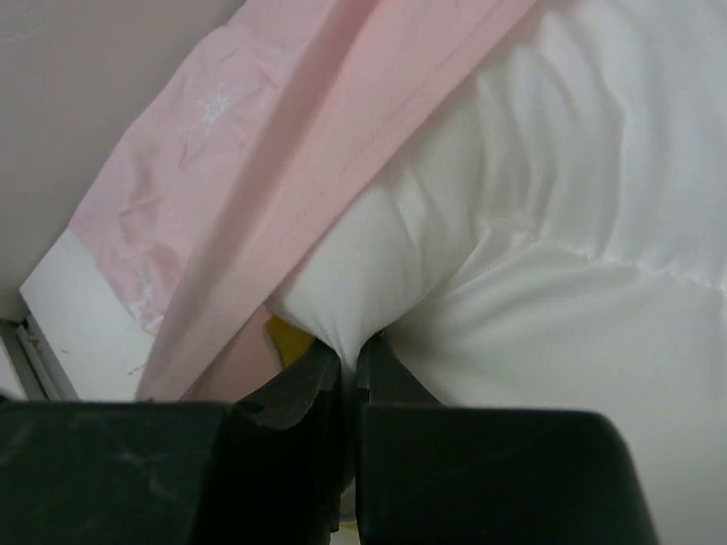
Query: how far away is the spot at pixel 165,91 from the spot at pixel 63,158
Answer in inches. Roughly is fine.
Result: about 6 inches
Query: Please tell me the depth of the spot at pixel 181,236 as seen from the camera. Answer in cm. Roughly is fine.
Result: about 44 centimeters
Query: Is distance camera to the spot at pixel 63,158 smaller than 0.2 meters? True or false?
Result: false
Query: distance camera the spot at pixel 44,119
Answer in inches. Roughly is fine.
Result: about 19 inches
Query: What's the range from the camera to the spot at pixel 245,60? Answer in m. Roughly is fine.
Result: about 0.51 meters
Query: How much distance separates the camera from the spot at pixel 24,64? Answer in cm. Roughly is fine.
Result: about 46 centimeters
